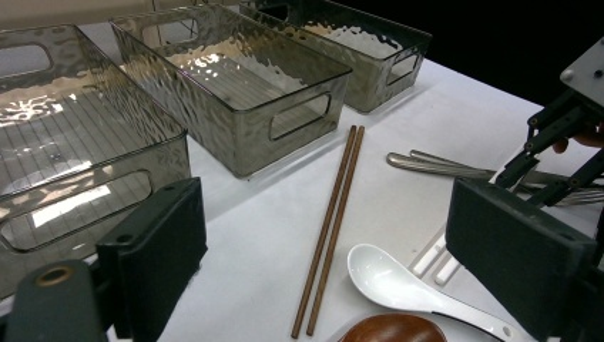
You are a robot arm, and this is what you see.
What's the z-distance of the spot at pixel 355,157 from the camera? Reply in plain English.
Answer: The z-distance from the camera to the spot at pixel 355,157 is 33.7 cm.
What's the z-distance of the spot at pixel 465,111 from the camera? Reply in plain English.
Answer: The z-distance from the camera to the spot at pixel 465,111 is 45.2 cm.
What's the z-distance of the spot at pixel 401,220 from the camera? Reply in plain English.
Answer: The z-distance from the camera to the spot at pixel 401,220 is 28.4 cm.
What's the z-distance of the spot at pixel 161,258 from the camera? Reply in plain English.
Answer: The z-distance from the camera to the spot at pixel 161,258 is 6.9 cm.
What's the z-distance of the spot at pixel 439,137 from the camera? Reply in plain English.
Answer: The z-distance from the camera to the spot at pixel 439,137 is 39.3 cm.
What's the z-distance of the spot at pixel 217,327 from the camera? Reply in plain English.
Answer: The z-distance from the camera to the spot at pixel 217,327 is 19.9 cm.
